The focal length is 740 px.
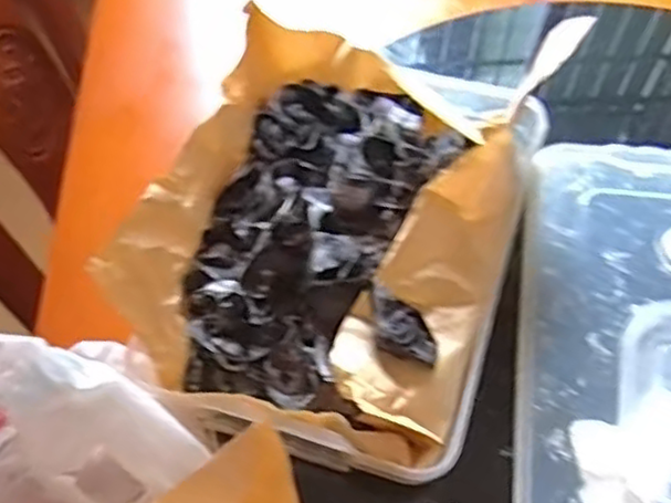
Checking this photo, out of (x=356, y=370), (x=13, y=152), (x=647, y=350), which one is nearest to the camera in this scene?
(x=356, y=370)

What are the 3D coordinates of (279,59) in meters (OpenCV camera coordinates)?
(-0.046, -0.149, 0.609)

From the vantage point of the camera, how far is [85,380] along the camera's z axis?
1.414 ft

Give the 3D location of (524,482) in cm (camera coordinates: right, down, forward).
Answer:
(12.2, 15.1, 47.8)

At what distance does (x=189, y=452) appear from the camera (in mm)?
461

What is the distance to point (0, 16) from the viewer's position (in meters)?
0.88

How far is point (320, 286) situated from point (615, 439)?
0.22 meters

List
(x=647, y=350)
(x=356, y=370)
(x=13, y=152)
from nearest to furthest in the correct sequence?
1. (x=356, y=370)
2. (x=647, y=350)
3. (x=13, y=152)

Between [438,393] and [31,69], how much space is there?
27.68 inches

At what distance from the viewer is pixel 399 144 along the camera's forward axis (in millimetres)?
572

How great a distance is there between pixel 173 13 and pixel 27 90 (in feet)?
0.80

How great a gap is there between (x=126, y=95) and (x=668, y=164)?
1.611 ft

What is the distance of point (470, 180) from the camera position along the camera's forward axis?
508 millimetres

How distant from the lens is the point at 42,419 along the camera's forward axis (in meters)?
0.43

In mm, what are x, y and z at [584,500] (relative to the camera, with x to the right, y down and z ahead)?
(160, 161, 474)

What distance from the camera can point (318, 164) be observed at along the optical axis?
576 millimetres

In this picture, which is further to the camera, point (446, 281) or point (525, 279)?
point (525, 279)

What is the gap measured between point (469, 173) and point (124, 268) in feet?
0.77

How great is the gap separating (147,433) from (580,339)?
1.004 ft

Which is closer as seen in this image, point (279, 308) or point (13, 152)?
point (279, 308)

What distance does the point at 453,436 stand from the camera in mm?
471

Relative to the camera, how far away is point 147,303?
48.7cm

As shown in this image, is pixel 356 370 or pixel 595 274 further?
pixel 595 274
